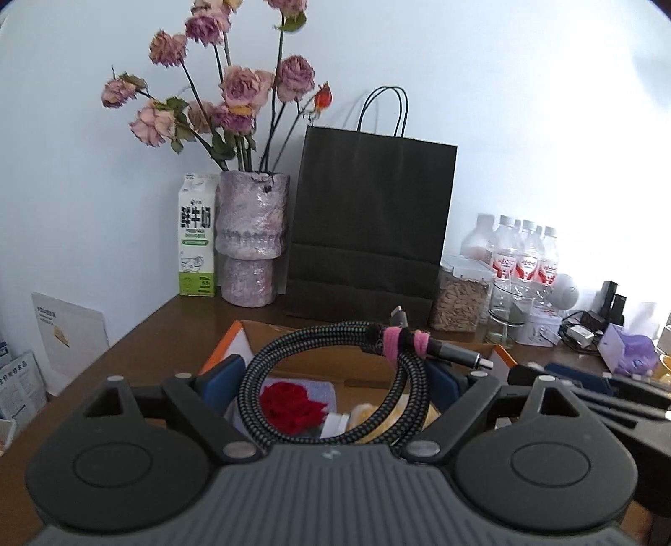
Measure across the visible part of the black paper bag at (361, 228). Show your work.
True span ≈ 25.7 cm
Edges: (292, 219), (444, 239)
Apparent span = √((444 − 292)² + (239 − 219)²) = 153 px
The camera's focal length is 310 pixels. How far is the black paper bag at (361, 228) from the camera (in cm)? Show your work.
Distance = focal length × true span / apparent span = 310 × 25.7 / 153 = 52.1 cm
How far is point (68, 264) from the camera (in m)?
0.697
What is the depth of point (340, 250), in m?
0.524
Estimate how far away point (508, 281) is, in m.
0.562
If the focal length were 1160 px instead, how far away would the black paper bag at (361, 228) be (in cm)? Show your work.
Distance = focal length × true span / apparent span = 1160 × 25.7 / 153 = 194.8 cm
